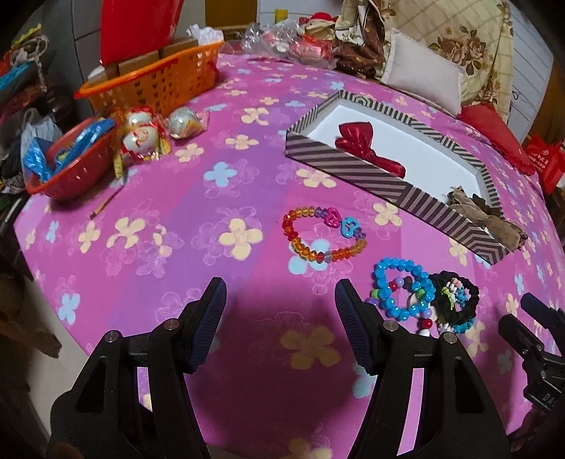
**Question:** Which object lies further away from the lens, the surface at (221, 285) or the surface at (220, 66)?
**Answer:** surface at (220, 66)

**Question:** distance from camera to the surface at (333, 404) (inches)? No need to be exact. Leave out the unit.
**Answer:** 5

**Question:** Can you tell how far the surface at (456, 256) is from the camera (inches)? No need to be exact. Leave out the unit.
**Answer:** 8

